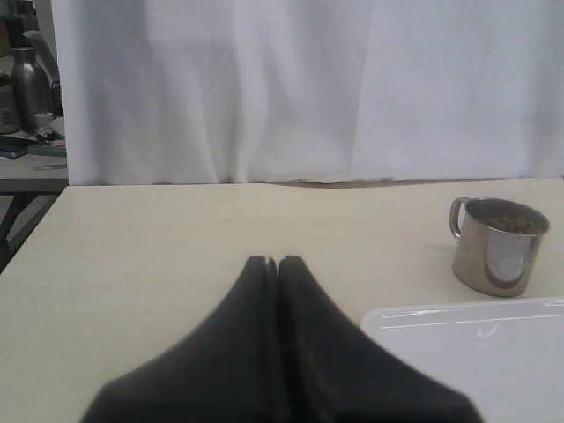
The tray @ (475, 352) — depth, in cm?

approx. 38.6 cm

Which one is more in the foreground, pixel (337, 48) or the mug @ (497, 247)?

the mug @ (497, 247)

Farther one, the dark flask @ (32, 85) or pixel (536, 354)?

the dark flask @ (32, 85)

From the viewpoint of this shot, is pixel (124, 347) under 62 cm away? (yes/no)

yes

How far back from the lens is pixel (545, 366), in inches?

approx. 14.7 in

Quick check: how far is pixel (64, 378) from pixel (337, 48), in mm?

approx. 504 mm

